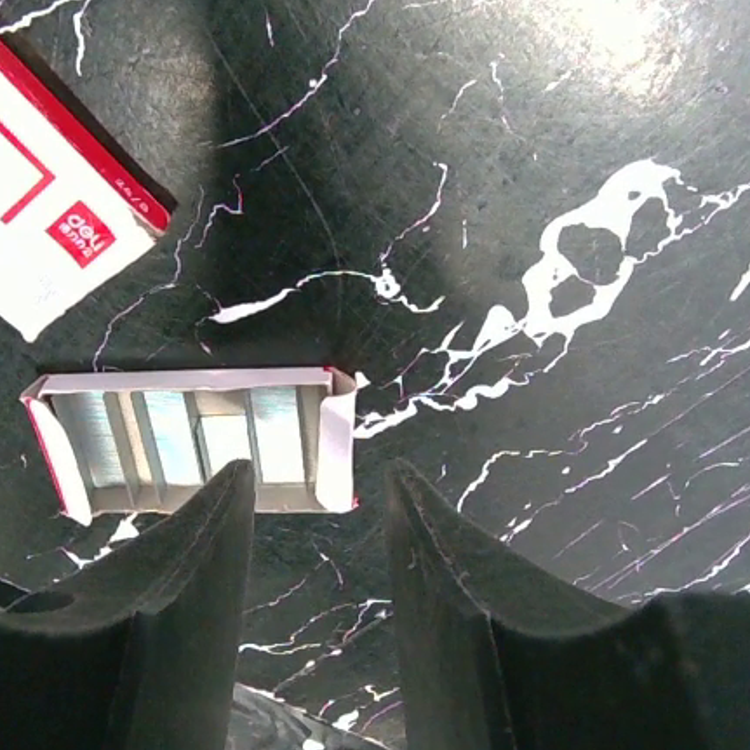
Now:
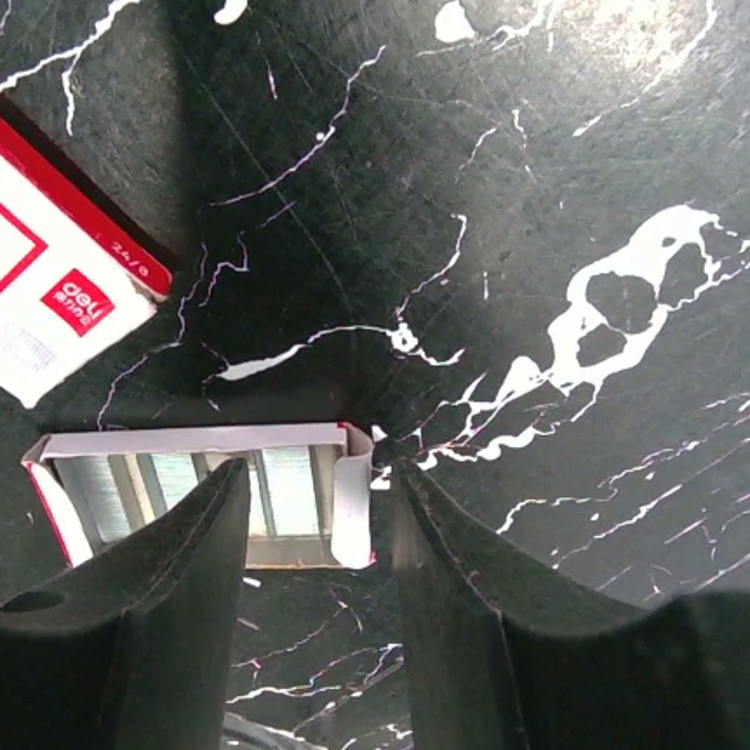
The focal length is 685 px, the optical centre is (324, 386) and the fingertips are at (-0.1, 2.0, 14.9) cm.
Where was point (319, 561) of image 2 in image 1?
[303, 506]
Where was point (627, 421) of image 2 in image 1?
[596, 373]
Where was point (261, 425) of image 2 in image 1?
[251, 368]
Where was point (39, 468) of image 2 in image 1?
[37, 405]
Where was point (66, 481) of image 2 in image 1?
[63, 421]
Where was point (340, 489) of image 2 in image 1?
[324, 431]
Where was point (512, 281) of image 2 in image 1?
[489, 230]
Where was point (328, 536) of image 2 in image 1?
[312, 483]
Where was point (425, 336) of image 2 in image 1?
[407, 283]
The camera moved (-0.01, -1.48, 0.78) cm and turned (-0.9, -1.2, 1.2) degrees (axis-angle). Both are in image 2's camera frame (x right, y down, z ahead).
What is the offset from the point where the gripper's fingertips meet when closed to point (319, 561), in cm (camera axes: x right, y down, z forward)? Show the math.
Match in image 1: (303, 506)
Lens distortion: small
Corrected for the turn = (303, 506) rotated by (0.9, 1.2, -1.2) degrees = (320, 495)
Parallax in y = 495 − 561 = -66 px
Pixels from centre = 495 − 386 = 109 px
Depth = (focal length × move down − pixels from centre × move ahead) / parallax = (685 × (-1.48) − 109 × 0.78) / (-66) = (-1013.8 − 85.02) / (-66) = -1098.82 / (-66) = 16.6 cm
Right of the camera = (x − centre x) × depth / focal length = (319 − 324) × 16.6 / 685 = -0.1 cm
Down from the camera = (y − centre y) × depth / focal length = (561 − 386) × 16.6 / 685 = 4.2 cm
Offset = (right, down, depth) − fingertips = (-0.1, 4.2, 16.6) − (-0.1, 2.0, 14.9) = (0.0, 2.2, 1.7) cm
Would closing now pinch that exact spot? no
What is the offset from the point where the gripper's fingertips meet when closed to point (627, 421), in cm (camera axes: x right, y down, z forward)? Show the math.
Match in image 1: (596, 373)
Lens distortion: small
Corrected for the turn = (596, 373) rotated by (0.9, 1.2, -1.2) degrees = (612, 356)
Parallax in y = 356 − 421 = -65 px
Pixels from centre = 356 − 386 = -30 px
Depth = (focal length × move down − pixels from centre × move ahead) / parallax = (685 × (-1.48) − (-30) × 0.78) / (-65) = (-1013.8 − (-23.4)) / (-65) = -990.4 / (-65) = 15.2 cm
Right of the camera = (x − centre x) × depth / focal length = (627 − 324) × 15.2 / 685 = 6.7 cm
Down from the camera = (y − centre y) × depth / focal length = (421 − 386) × 15.2 / 685 = 0.8 cm
Offset = (right, down, depth) − fingertips = (6.7, 0.8, 15.2) − (-0.1, 2.0, 14.9) = (6.8, -1.2, 0.3) cm
Would closing now pinch that exact spot? no
